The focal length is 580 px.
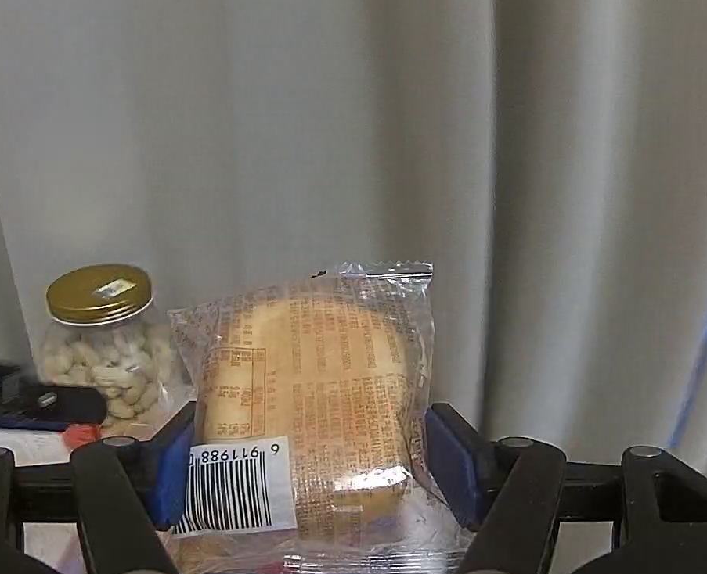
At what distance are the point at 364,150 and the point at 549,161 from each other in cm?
14.5

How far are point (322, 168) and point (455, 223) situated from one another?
0.364 feet

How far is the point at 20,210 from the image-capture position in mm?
427

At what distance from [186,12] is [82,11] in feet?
0.27

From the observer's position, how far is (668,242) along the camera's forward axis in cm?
39.3

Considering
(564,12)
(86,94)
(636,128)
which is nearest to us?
(564,12)

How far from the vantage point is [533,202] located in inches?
15.28

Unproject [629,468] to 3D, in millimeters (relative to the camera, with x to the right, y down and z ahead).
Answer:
(43, 28, 81)

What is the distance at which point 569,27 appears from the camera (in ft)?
1.08

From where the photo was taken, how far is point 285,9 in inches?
15.11

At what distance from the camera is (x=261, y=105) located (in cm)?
40.8

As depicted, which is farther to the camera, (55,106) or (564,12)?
(55,106)

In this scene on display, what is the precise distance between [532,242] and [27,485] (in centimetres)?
37.2

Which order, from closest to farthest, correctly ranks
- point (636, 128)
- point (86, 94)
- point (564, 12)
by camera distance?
point (564, 12)
point (636, 128)
point (86, 94)

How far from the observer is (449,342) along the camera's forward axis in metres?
0.46

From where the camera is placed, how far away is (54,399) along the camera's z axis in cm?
23.5

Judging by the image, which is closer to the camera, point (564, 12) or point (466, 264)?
point (564, 12)

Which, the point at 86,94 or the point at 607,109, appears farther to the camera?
the point at 86,94

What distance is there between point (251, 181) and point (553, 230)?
0.22 metres

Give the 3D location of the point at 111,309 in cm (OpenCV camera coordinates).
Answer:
(-17.9, 1.7, 41.1)

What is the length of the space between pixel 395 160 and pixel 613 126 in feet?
0.55

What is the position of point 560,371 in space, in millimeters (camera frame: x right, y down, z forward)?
(161, 66, 432)

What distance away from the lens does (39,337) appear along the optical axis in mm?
486
